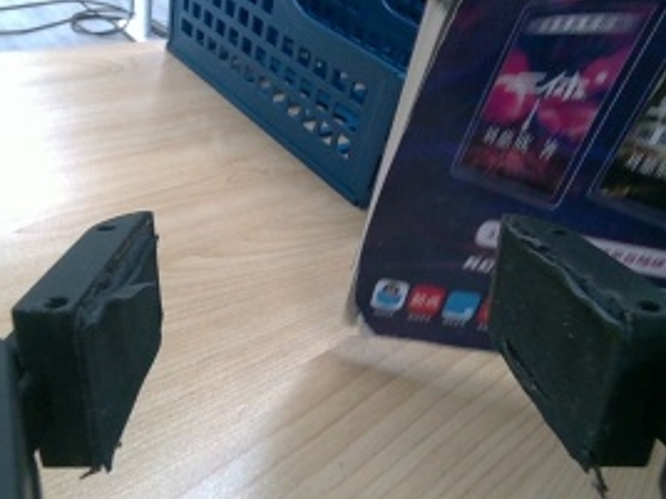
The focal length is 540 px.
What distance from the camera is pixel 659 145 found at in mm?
183

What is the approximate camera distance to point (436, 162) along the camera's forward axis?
20.0cm

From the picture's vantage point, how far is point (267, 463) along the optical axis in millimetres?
200

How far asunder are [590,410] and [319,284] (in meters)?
0.208

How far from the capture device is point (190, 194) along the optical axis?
31.4 centimetres

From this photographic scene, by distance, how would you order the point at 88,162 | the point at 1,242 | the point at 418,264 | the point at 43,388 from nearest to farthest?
1. the point at 43,388
2. the point at 418,264
3. the point at 1,242
4. the point at 88,162

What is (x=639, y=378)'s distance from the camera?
7.6cm

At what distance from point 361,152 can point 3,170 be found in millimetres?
207

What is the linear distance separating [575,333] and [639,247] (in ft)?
0.448

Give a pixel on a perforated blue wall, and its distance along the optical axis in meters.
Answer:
(289, 60), 0.359 meters

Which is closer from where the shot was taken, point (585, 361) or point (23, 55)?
point (585, 361)

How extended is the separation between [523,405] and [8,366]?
235mm

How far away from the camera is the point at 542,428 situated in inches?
9.69

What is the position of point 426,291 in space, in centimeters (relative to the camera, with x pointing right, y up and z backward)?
(3.8, -1.8, -22.6)

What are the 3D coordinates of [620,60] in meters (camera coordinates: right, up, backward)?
(0.088, 0.058, -0.174)

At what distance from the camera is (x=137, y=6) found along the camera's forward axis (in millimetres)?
1983

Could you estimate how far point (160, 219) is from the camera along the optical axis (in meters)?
0.291

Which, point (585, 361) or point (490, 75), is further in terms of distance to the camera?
point (490, 75)
